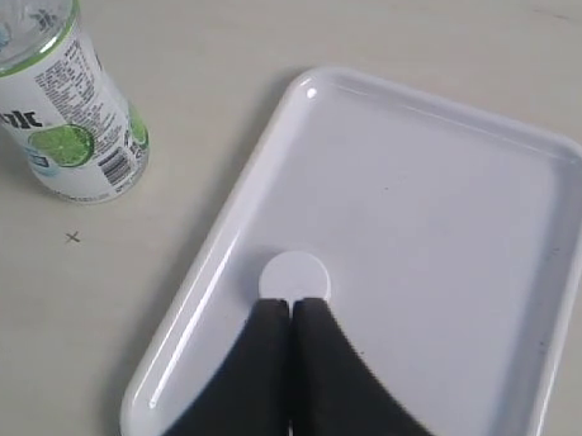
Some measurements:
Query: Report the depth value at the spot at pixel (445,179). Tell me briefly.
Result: The spot at pixel (445,179) sits 37.6 cm from the camera.
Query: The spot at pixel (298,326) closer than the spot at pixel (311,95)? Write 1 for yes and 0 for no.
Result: 1
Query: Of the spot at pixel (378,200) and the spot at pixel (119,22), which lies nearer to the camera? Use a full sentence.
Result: Between the spot at pixel (119,22) and the spot at pixel (378,200), the nearer to the camera turns out to be the spot at pixel (378,200).
